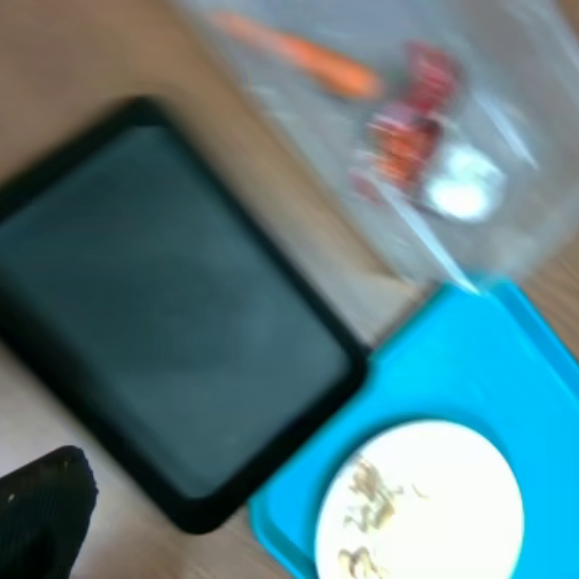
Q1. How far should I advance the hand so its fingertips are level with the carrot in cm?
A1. 35.7 cm

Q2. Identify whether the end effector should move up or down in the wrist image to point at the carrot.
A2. up

